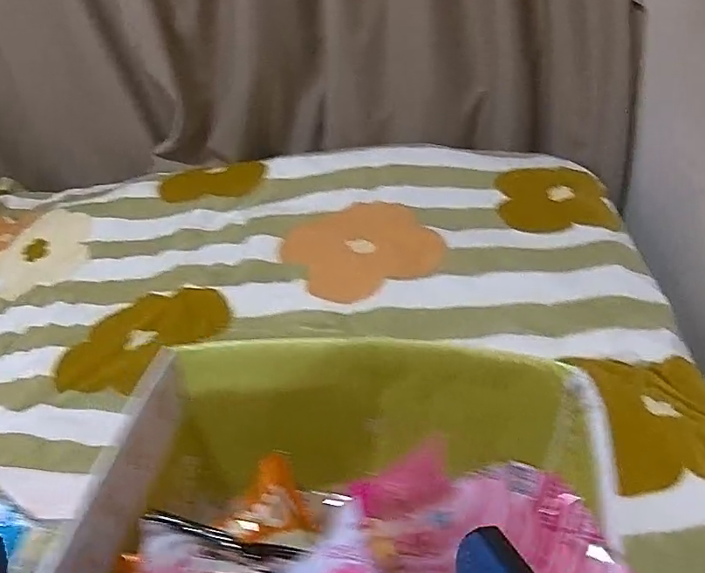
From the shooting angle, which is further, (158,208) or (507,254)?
(158,208)

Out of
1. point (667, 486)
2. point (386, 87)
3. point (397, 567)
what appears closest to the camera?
point (397, 567)

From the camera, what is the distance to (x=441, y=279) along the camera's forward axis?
0.860 meters

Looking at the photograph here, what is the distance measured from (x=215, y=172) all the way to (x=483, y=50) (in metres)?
0.724

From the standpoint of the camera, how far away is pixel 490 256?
2.924 ft

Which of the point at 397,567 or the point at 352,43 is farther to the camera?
the point at 352,43

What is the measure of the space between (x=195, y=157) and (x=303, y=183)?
43.3 cm

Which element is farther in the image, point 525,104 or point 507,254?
point 525,104

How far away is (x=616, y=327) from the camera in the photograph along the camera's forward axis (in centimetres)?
71.7

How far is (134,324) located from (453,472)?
661 mm

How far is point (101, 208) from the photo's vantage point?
3.796ft

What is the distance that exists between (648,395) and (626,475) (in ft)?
0.446

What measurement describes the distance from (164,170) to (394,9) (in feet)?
2.400

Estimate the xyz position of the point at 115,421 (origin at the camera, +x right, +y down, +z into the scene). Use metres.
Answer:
(-0.324, 0.183, 0.671)

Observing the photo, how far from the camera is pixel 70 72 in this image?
1257 millimetres

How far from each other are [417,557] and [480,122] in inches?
52.11

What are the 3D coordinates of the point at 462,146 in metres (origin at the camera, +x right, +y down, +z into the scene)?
(0.304, -0.376, 1.387)

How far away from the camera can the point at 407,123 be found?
132.9 centimetres

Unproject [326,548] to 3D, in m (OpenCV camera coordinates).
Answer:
(-0.007, 0.101, 0.192)

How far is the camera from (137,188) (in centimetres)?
121.5

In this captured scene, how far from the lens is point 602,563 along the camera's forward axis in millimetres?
169

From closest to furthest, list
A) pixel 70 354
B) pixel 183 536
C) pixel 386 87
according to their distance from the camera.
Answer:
1. pixel 183 536
2. pixel 70 354
3. pixel 386 87

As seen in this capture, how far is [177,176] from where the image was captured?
49.05 inches
